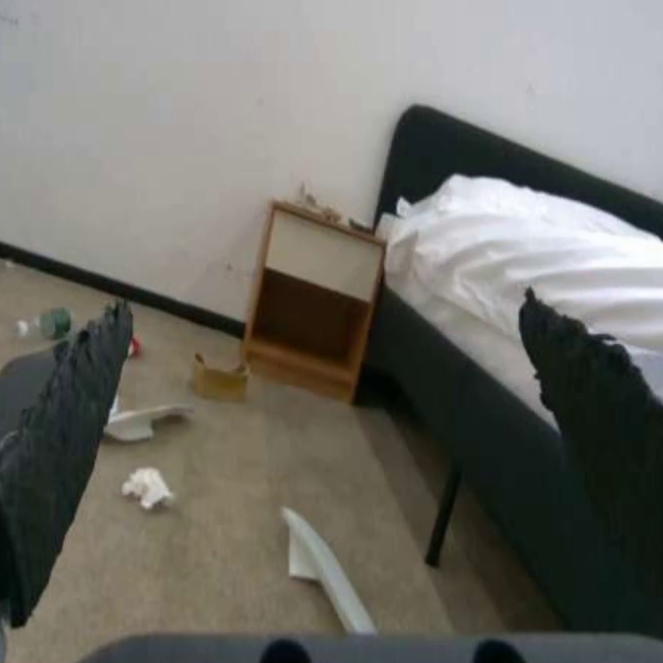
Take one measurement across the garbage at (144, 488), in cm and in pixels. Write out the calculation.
Actual size ≈ 6.9 cm
Opposite edges: (134, 472), (155, 505)
Size in pixels = √((155 − 134)² + (505 − 472)²) = 39 px
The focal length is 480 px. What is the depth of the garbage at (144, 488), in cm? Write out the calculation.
Distance from the camera = focal length × actual size ÷ size in pixels = 480 × 6.9 ÷ 39 = 84.9 cm
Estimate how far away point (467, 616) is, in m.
0.892
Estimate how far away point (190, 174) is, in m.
1.818
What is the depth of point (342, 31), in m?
1.762
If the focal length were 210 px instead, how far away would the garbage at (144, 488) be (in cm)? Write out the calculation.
Distance from the camera = focal length × actual size ÷ size in pixels = 210 × 6.9 ÷ 39 = 37.2 cm
